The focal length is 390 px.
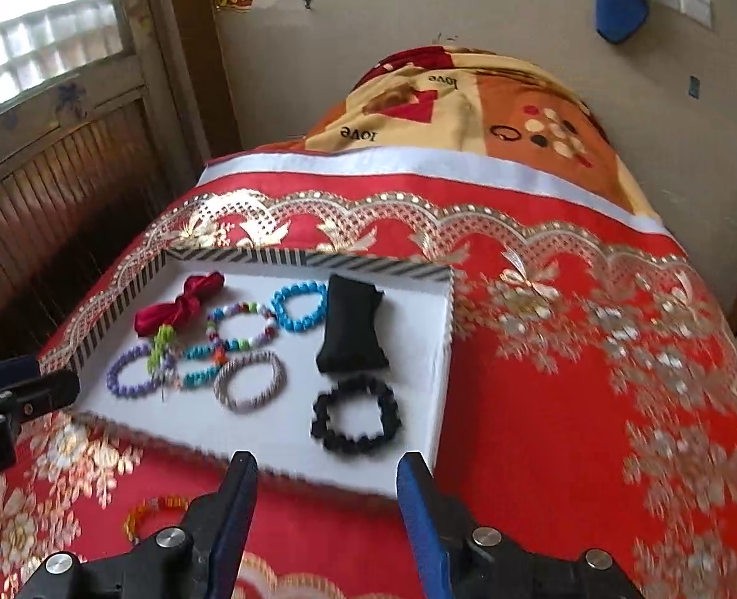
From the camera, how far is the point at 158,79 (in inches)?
23.90

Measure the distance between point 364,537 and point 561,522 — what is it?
0.136m

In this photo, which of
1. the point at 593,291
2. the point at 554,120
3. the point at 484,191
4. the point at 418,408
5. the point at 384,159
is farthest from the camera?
the point at 554,120

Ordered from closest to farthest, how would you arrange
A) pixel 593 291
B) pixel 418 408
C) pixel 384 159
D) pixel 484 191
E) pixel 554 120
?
pixel 418 408 < pixel 593 291 < pixel 484 191 < pixel 384 159 < pixel 554 120

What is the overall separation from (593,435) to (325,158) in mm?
472

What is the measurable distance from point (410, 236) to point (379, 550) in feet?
1.084

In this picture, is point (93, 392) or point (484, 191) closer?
point (93, 392)

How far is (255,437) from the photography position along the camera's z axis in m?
0.263

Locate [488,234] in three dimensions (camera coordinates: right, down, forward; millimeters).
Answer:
(140, -79, 436)

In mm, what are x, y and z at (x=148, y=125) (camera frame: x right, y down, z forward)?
(-410, -363, 619)

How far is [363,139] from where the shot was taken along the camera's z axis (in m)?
0.539

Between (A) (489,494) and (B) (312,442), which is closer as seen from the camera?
(A) (489,494)

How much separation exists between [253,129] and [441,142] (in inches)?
21.60

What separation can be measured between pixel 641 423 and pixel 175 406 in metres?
0.400

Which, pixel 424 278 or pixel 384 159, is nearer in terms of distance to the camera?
pixel 424 278

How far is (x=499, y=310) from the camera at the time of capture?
0.366 meters

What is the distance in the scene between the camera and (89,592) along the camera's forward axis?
4.6 cm

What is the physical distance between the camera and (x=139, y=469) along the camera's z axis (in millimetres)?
239

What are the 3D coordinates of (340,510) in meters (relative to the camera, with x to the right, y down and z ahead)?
(-0.016, 0.134, 0.222)

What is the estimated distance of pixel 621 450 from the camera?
24.5 cm

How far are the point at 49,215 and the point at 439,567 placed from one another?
660 mm

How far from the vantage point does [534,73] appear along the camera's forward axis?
1.940 feet

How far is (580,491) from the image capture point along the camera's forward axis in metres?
0.224
